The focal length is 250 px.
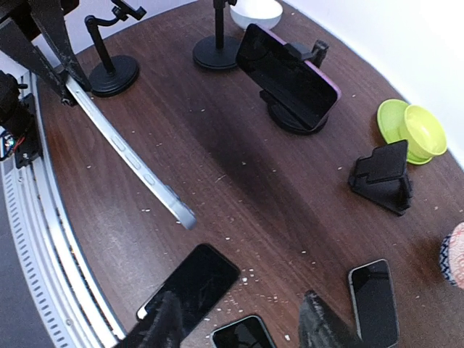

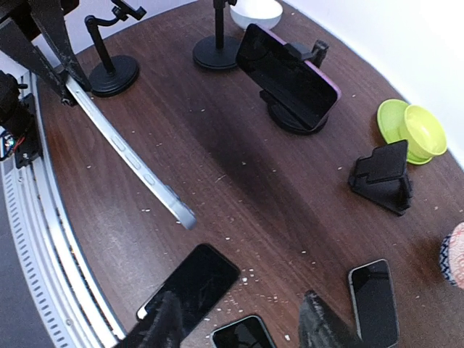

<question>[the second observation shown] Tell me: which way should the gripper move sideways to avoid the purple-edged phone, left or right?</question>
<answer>Left.</answer>
